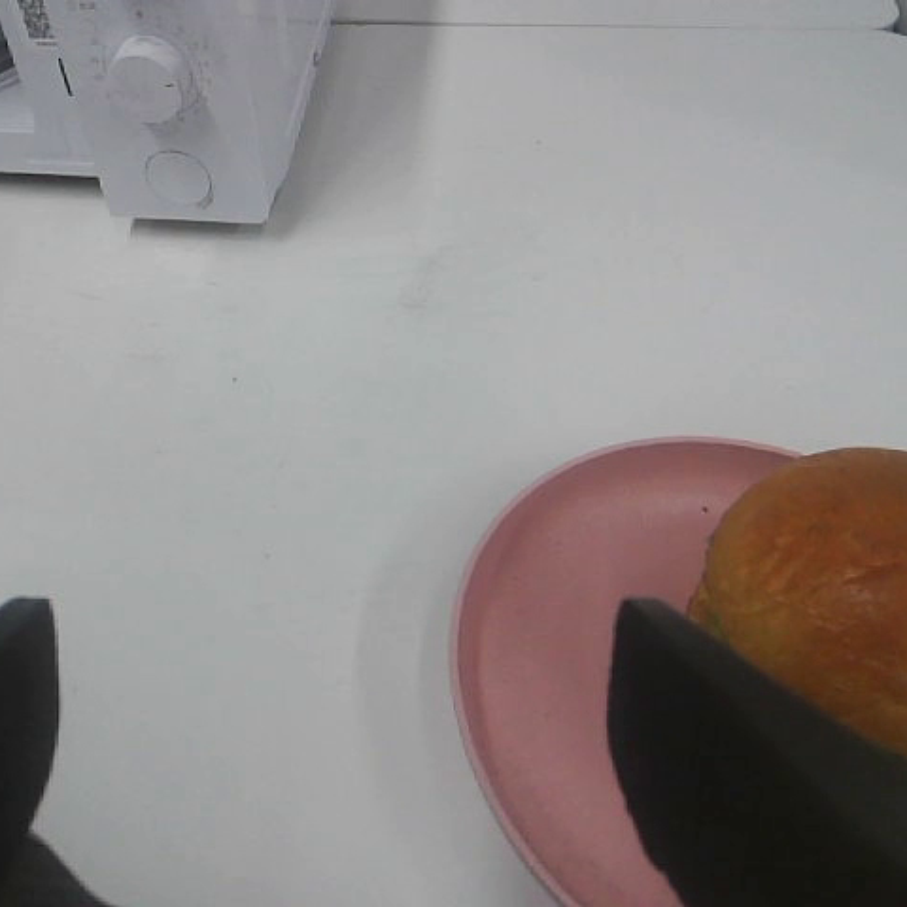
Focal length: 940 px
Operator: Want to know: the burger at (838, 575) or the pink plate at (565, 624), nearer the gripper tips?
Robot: the burger
